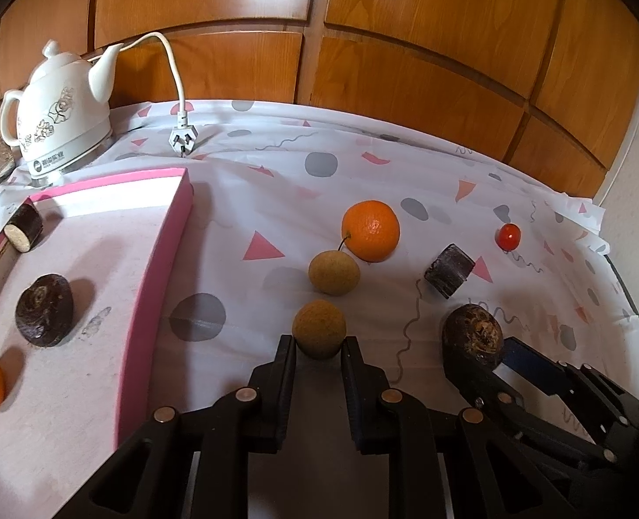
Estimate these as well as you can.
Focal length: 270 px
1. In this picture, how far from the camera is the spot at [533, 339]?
16.1cm
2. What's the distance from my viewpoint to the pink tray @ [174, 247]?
14.7cm
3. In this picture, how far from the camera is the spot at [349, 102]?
35.4cm
